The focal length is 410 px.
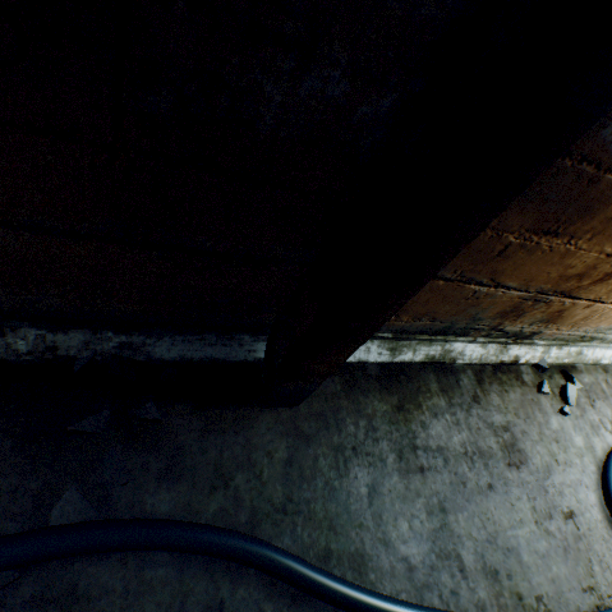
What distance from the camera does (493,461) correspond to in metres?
2.11

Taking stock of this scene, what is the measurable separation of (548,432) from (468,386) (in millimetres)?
618

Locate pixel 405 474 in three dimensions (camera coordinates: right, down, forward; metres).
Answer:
(0.47, 0.80, 1.85)

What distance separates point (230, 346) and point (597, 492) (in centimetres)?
232

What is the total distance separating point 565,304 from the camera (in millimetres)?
2211

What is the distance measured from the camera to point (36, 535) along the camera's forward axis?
1.16 m

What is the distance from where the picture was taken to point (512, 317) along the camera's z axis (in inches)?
87.4

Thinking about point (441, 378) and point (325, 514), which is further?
point (441, 378)

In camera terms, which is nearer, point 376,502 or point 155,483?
point 155,483

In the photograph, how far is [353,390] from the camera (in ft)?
6.58

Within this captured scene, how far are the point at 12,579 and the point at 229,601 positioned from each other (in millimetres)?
637

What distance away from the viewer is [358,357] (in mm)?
2067

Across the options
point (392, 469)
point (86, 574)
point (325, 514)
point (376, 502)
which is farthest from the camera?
point (392, 469)

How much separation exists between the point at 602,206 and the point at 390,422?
1.26m

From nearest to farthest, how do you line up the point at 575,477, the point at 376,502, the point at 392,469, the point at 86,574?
the point at 86,574 < the point at 376,502 < the point at 392,469 < the point at 575,477

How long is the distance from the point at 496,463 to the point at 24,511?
2.09 m

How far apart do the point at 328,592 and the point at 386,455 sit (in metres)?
0.66

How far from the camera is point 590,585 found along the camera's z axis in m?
1.91

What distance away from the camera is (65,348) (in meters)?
1.51

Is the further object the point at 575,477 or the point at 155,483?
the point at 575,477

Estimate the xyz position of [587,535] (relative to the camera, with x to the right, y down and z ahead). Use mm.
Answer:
(1526, 1255, 2079)

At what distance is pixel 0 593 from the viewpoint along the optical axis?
3.69ft

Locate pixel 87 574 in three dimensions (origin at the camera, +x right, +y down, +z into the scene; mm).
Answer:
(-667, 827, 1218)
